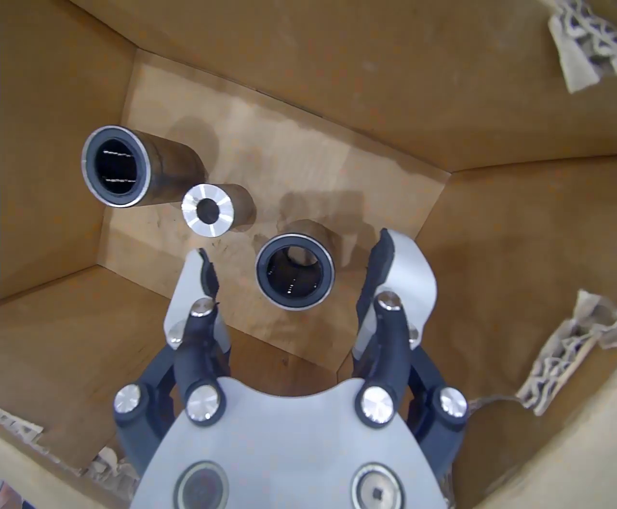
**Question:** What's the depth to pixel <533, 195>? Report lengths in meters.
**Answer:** about 0.094 m

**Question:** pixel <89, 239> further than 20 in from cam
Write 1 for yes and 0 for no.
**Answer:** 0

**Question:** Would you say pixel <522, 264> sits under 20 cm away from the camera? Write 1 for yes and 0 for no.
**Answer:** 1

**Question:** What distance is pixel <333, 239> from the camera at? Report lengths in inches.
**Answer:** about 8.1 in

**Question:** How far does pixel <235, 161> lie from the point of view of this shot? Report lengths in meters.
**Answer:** about 0.199 m

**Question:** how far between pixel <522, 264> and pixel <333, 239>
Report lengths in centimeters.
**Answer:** about 13.4 cm

